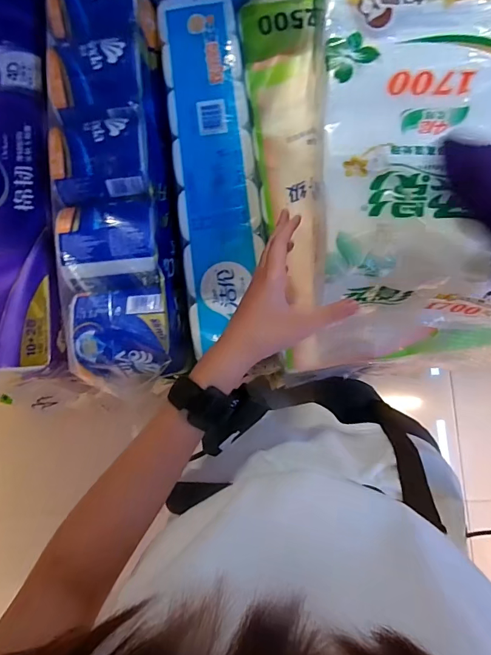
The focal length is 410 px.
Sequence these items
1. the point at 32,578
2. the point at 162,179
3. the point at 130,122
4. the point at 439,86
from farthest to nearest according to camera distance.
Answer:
the point at 162,179 > the point at 130,122 > the point at 439,86 > the point at 32,578

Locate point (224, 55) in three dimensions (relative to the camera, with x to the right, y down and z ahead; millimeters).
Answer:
(-27, -348, 509)

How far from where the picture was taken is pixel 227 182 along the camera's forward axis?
499mm

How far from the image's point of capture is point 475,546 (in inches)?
21.09

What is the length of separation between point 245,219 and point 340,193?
5.54 inches

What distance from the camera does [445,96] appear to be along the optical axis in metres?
0.386

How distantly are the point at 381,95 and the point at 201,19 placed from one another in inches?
11.32

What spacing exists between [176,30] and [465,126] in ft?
1.257

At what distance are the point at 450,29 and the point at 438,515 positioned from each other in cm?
45.7

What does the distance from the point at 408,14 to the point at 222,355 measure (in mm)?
380

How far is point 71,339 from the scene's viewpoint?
416mm

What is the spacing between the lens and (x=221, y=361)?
0.356 metres

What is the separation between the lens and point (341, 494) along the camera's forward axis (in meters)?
0.325

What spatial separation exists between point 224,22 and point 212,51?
0.136 feet

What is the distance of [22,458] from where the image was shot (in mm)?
1478

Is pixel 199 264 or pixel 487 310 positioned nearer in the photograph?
pixel 487 310

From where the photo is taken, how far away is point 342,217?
37.9cm

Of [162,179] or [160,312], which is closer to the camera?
[160,312]

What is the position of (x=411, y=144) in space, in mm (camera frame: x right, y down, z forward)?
(154, -170, 379)

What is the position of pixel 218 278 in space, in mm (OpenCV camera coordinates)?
(-33, -59, 483)

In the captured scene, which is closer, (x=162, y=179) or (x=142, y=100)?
(x=142, y=100)

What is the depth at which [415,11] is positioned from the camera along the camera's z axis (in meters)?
0.396

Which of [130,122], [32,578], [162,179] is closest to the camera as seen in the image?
[32,578]
